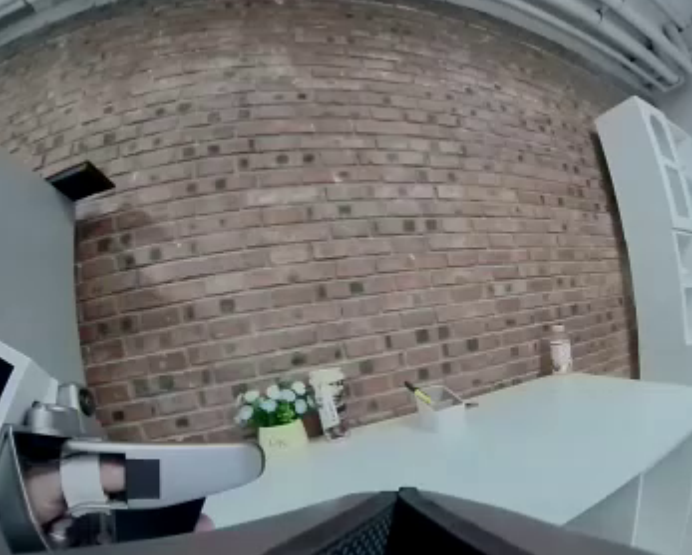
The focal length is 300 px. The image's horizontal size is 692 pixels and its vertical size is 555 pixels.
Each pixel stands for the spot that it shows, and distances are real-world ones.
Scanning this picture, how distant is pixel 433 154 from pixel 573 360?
971 millimetres

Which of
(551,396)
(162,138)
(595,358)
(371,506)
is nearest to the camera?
(371,506)

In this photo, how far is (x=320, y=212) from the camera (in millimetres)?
908

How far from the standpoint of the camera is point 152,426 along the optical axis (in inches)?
28.35

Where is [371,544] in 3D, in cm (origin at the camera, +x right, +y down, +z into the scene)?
(0.5, 8.1, 7.1)

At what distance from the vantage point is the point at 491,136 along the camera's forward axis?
42.69 inches

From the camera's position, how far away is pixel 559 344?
0.87 meters

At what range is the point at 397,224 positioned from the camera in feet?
3.09

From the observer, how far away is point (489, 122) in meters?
1.10

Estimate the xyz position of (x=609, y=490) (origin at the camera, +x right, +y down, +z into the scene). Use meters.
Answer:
(0.382, 0.298, 0.265)

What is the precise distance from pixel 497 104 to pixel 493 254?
679 millimetres

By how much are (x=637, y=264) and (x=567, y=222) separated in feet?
1.39

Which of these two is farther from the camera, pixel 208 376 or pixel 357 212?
pixel 357 212

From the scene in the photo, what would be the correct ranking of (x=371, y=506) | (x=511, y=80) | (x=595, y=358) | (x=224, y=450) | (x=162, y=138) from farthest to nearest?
(x=511, y=80), (x=595, y=358), (x=162, y=138), (x=224, y=450), (x=371, y=506)

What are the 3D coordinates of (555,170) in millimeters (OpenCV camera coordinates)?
(881, -509, 1128)

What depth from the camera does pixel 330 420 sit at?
686 millimetres

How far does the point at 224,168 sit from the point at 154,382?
62.6cm

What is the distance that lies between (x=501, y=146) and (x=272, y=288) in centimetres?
100.5

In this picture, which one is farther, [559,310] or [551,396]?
[559,310]

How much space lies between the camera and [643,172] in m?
0.97

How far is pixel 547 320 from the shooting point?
0.98 m

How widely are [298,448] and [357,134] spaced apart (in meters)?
0.95

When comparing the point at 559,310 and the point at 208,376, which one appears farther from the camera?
the point at 559,310
